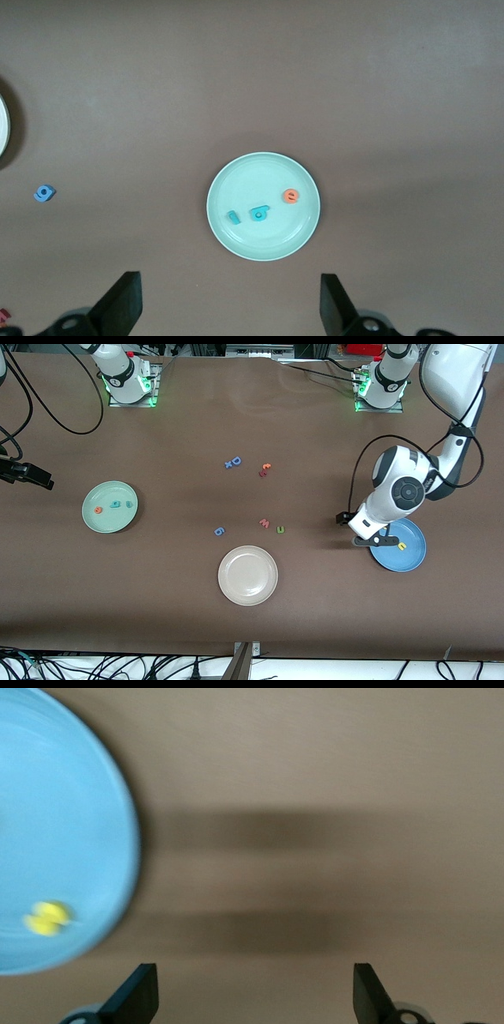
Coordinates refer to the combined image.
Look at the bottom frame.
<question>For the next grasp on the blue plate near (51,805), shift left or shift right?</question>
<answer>left</answer>
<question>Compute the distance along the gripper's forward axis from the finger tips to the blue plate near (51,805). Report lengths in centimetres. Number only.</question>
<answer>6.6</answer>
